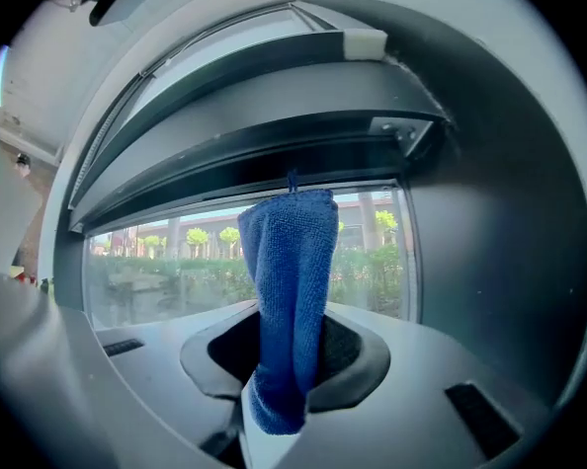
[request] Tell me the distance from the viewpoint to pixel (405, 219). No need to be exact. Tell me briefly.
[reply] 13cm, roughly.
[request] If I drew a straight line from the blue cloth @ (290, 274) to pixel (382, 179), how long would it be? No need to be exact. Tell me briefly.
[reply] Around 13cm, point to point.
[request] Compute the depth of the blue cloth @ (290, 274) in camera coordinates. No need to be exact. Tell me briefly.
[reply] Somewhere near 8cm.
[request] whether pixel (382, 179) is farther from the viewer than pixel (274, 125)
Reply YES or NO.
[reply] YES
